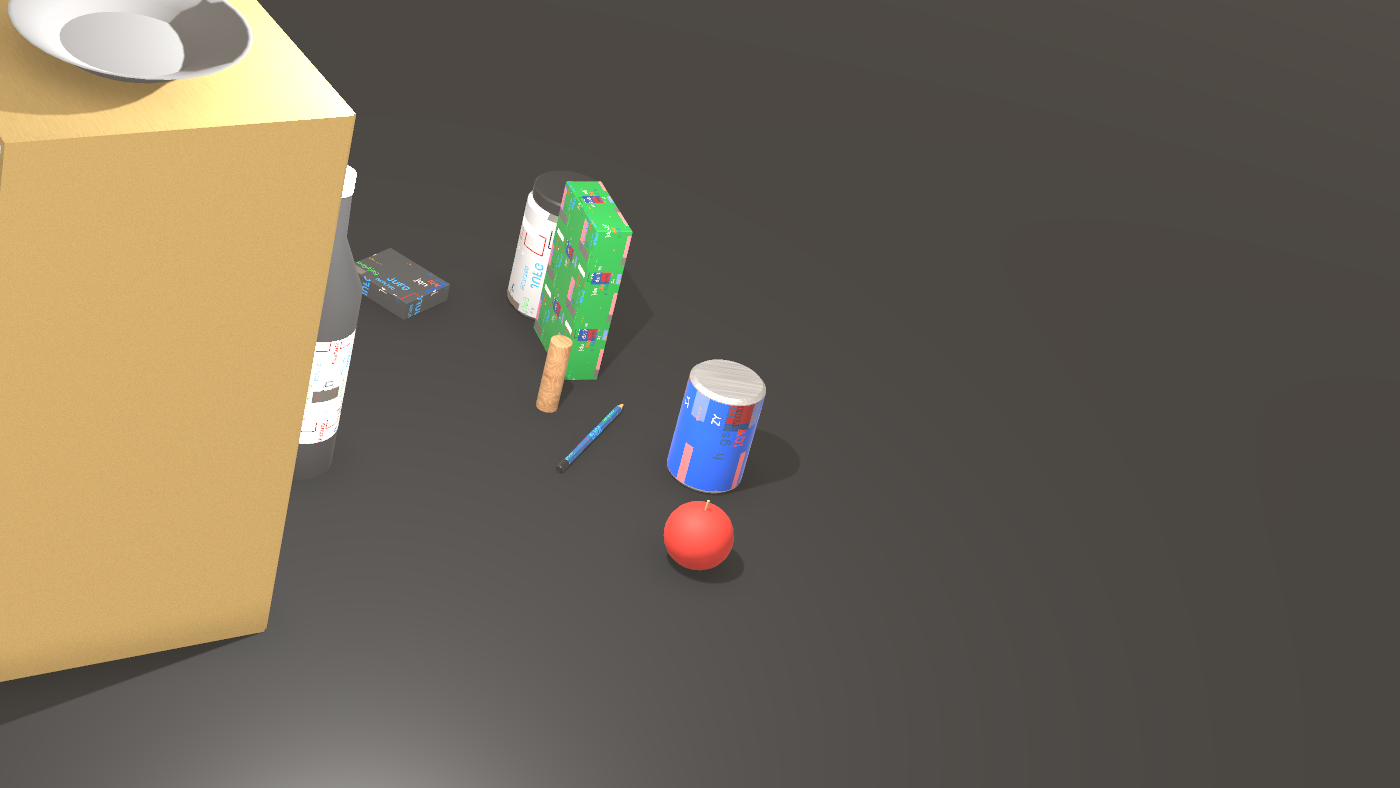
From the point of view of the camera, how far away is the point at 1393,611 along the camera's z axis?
8.728 ft

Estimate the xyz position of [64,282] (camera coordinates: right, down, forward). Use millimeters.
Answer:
(-458, -80, 1935)

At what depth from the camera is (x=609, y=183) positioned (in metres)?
3.035

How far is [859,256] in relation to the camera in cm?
302.3

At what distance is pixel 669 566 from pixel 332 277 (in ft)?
1.337

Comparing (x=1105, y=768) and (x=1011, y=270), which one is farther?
(x=1011, y=270)

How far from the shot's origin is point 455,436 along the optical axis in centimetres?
254.9

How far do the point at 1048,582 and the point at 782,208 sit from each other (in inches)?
27.04

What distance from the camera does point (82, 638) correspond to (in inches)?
84.40

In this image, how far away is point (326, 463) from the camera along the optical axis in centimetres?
244.9

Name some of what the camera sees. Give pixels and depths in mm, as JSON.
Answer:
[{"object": "pencil", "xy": [588, 439], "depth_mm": 2582}, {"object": "box", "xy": [400, 284], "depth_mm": 2714}]

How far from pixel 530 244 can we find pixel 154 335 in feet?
2.472

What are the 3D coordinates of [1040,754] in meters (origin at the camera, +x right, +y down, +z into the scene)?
(0.297, 0.315, 2.344)

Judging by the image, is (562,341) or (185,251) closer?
(185,251)

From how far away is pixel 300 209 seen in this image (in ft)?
6.597

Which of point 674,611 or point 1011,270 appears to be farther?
point 1011,270

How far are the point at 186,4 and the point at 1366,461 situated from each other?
4.742 feet

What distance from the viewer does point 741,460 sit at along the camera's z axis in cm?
255.5
